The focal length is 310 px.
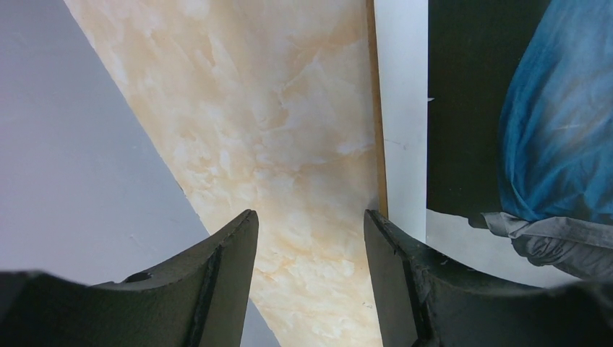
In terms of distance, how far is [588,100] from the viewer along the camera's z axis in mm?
87

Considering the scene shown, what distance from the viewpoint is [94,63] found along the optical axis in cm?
20.7

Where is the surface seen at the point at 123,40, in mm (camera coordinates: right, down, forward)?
(-101, -72, 167)

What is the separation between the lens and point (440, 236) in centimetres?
13.3

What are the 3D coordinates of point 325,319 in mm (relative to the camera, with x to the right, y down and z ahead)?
(10, 100, 214)

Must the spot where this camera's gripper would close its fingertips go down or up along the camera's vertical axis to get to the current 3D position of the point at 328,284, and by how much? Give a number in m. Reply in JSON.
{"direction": "down", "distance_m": 0.049}

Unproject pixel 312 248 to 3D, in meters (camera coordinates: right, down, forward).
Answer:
(0.001, 0.043, 0.182)

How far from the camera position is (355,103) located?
12.4cm

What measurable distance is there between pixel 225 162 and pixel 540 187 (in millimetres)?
147

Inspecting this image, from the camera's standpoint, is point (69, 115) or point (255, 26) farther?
point (69, 115)

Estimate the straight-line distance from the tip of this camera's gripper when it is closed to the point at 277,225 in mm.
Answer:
44

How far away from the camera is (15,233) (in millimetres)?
188

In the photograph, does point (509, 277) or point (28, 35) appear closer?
point (509, 277)

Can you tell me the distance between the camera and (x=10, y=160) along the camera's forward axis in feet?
0.62

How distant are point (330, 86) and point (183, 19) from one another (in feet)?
0.25

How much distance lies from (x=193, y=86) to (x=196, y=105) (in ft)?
0.04

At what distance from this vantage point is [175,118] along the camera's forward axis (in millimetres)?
180

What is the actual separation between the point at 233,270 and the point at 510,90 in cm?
10.3

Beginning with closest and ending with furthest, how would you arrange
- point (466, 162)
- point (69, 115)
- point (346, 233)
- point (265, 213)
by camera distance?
point (466, 162) → point (346, 233) → point (265, 213) → point (69, 115)

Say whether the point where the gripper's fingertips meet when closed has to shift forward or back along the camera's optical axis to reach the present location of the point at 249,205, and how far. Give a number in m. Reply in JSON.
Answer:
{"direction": "forward", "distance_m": 0.040}

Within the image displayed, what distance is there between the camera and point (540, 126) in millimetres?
96

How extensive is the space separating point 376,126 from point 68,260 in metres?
0.22

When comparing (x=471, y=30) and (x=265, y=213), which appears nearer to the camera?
(x=471, y=30)

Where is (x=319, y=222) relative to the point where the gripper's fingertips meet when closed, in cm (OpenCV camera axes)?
(0.4, 0.7, 1.9)

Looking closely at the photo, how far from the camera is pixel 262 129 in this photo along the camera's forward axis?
0.15 meters

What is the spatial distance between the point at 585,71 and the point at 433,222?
2.81 inches

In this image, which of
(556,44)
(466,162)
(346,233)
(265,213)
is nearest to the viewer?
(556,44)
